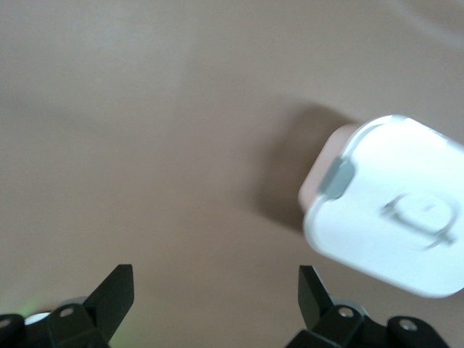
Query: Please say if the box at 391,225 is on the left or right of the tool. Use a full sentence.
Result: To line up with the box at 391,225, the gripper must shift right.
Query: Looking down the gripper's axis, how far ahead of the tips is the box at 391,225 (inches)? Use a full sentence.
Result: Measured along the approach axis, the fingertips are short of the box at 391,225 by 8.1in.
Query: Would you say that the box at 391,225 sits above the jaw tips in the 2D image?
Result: Yes.
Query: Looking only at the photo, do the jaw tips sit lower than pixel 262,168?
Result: Yes.
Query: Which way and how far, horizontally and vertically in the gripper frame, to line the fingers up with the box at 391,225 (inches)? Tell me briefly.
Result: Move 8.7in to the right and 0.8in down.
